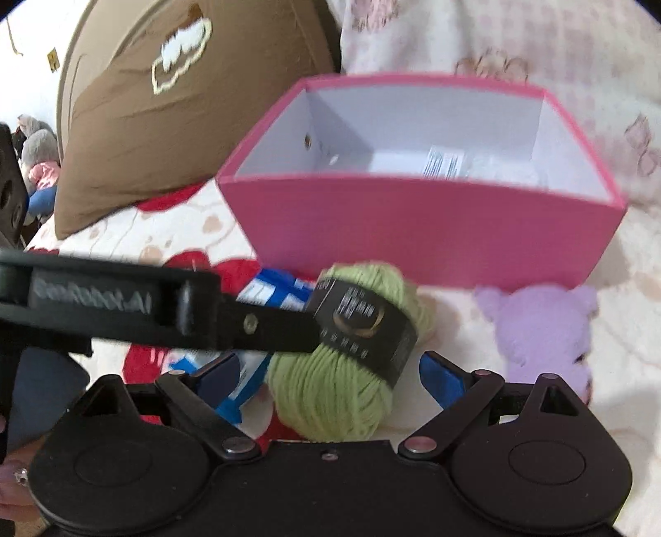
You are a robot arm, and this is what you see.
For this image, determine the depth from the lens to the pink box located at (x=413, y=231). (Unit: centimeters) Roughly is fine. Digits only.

20

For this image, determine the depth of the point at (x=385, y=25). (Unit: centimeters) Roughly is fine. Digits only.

26

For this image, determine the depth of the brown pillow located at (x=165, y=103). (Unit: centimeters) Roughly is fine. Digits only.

35

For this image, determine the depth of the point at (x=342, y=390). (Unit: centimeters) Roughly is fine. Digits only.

15

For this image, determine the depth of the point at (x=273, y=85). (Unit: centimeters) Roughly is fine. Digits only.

33

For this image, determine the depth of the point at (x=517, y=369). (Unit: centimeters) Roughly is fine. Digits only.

17

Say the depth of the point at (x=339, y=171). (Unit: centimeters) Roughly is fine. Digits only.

36

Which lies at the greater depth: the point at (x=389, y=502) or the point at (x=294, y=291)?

point at (x=294, y=291)

